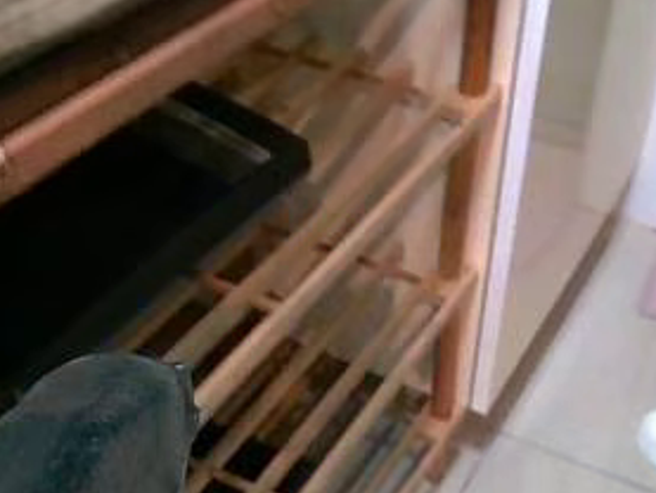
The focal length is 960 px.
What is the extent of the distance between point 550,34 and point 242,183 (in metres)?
0.28

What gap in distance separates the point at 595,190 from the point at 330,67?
395mm

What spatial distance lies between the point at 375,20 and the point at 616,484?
517mm

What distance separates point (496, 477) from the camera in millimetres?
941

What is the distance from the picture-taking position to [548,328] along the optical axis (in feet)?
3.59

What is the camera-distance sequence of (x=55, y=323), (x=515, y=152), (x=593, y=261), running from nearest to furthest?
(x=55, y=323) → (x=515, y=152) → (x=593, y=261)

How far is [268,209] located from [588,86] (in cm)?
40.4

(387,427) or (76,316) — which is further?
(387,427)

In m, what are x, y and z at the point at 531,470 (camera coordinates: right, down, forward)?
(0.206, 0.227, 0.947)

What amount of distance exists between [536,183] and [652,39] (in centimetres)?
31.2

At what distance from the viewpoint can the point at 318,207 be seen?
638mm

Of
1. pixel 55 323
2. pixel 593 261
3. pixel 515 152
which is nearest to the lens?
pixel 55 323

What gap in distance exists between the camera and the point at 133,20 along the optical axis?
386 millimetres

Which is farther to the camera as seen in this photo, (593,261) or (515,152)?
(593,261)

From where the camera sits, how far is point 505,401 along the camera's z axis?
101.2 cm

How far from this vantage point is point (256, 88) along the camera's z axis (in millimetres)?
758

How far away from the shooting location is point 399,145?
68.6 centimetres

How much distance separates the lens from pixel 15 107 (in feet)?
1.12

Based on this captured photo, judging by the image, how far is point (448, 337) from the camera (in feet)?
2.85

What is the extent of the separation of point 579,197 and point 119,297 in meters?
0.61

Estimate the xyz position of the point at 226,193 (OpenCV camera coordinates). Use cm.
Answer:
(-5.8, -3.1, 56.6)

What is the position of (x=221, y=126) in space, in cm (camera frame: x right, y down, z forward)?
(-6.4, -7.4, 60.6)
